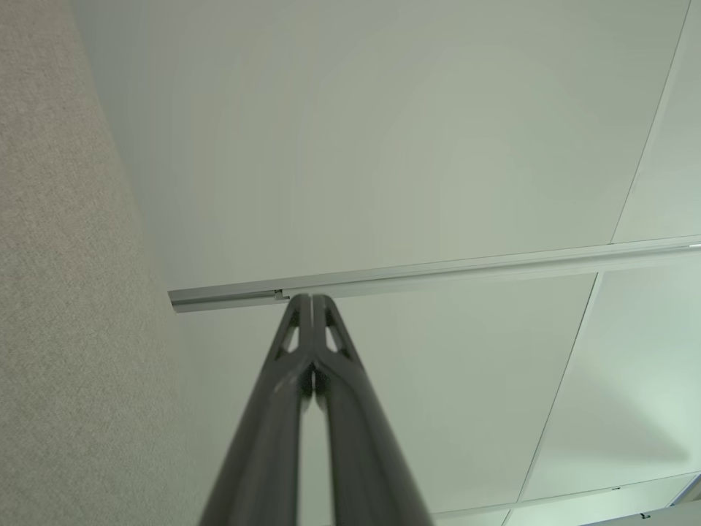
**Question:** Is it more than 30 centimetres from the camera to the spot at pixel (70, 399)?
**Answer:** No

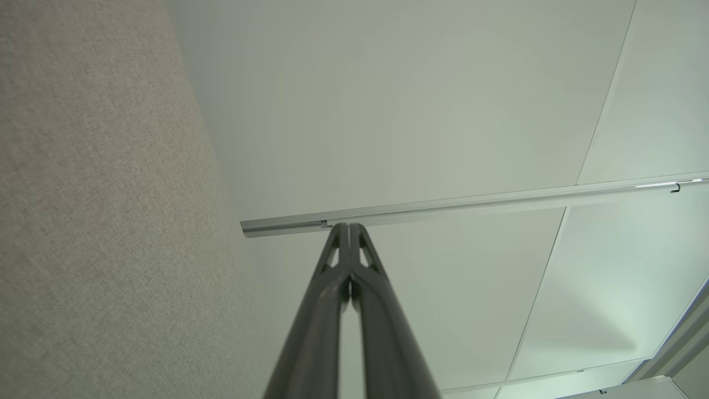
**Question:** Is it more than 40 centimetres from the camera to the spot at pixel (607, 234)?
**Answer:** Yes

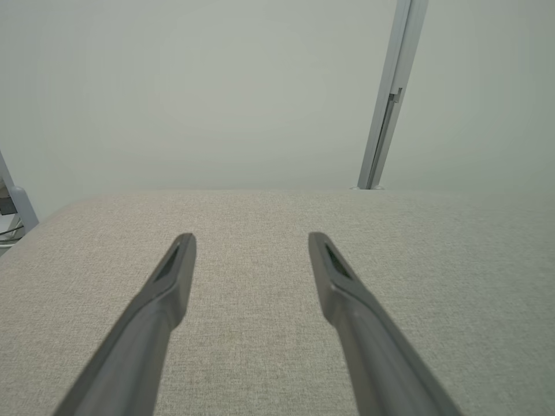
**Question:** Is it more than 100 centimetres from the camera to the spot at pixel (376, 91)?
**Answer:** No

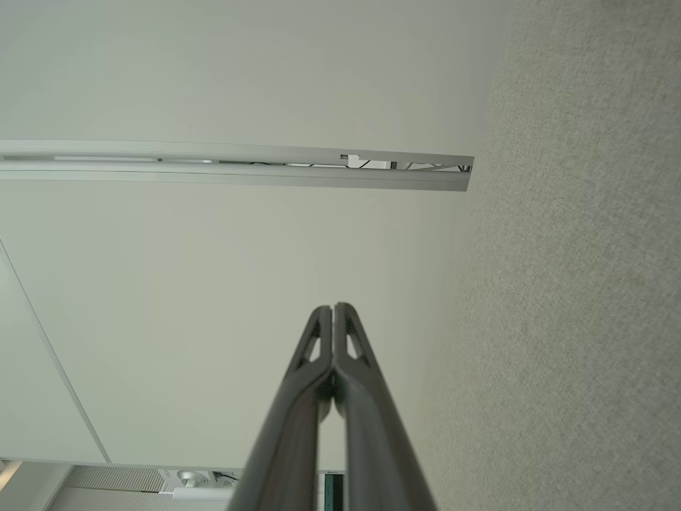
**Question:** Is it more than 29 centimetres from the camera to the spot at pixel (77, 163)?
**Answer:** Yes

